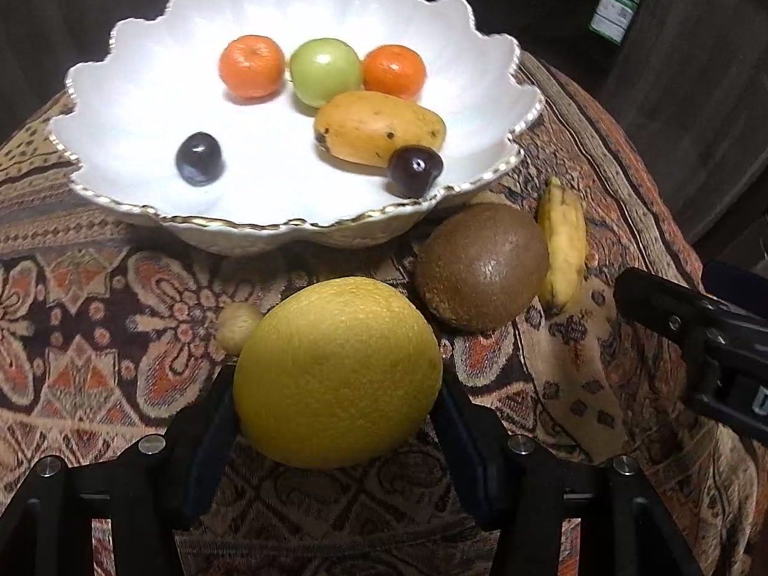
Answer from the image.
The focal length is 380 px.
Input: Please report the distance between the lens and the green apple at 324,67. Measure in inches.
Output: 8.0 in, roughly.
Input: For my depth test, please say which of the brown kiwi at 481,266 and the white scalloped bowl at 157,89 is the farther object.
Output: The white scalloped bowl, by depth.
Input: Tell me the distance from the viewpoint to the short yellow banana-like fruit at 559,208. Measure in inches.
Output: Roughly 7.3 in.
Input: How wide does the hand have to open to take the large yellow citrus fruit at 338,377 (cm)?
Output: Approximately 5.7 cm.
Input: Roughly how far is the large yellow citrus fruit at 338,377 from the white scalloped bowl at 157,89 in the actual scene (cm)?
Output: They're about 24.2 cm apart.
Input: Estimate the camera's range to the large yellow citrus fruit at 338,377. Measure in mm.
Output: I'd say 89 mm.
